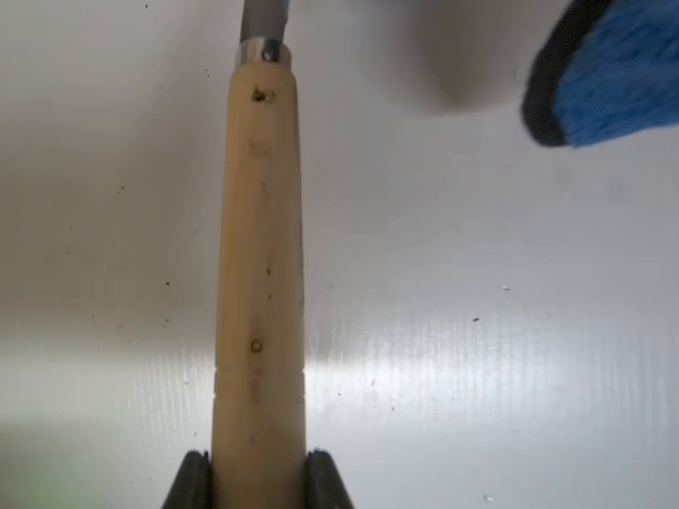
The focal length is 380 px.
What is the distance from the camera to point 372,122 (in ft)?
0.56

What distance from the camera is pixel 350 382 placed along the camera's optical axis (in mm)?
181

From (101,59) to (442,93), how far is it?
153 mm

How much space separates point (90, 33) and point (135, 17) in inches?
0.90

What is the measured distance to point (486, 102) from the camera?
0.570 feet

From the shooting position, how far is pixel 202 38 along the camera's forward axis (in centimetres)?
16.0

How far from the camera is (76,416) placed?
0.17 m

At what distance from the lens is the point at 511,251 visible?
181 mm

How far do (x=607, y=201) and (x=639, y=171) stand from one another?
0.051 ft

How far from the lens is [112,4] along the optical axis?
15.5 cm

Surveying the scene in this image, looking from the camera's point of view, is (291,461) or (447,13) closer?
(291,461)

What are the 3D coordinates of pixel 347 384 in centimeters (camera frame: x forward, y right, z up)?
(18.1, 0.2, -5.6)

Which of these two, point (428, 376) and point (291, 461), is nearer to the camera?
point (291, 461)

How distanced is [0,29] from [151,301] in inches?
5.58

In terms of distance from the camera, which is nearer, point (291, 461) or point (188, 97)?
point (291, 461)

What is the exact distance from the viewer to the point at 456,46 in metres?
0.17

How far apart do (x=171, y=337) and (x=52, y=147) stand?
0.341ft

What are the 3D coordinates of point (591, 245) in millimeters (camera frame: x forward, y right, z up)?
(183, 101, 3)

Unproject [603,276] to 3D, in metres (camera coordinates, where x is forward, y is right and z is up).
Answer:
(0.185, 0.106, -0.009)

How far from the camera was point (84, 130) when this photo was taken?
158mm

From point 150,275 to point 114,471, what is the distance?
0.10 metres
